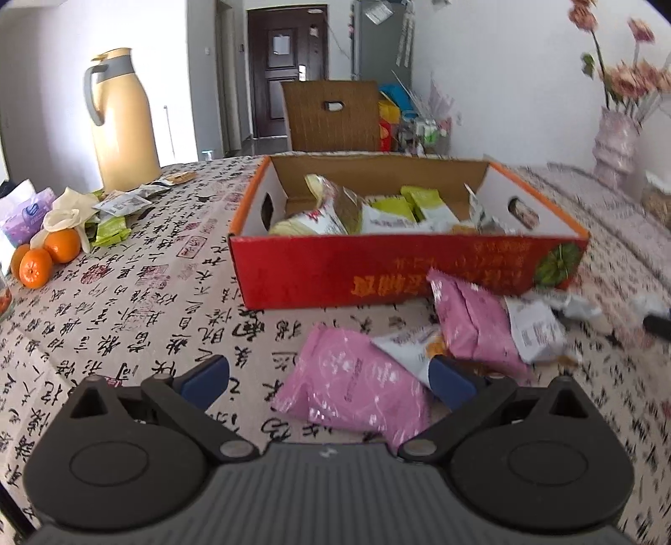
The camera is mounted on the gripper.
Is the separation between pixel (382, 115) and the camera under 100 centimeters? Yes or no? no
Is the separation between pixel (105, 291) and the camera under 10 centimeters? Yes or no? no
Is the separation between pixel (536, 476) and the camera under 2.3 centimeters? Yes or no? no
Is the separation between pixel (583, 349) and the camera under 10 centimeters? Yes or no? no
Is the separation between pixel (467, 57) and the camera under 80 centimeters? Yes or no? no
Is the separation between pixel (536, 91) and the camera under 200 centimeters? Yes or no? yes
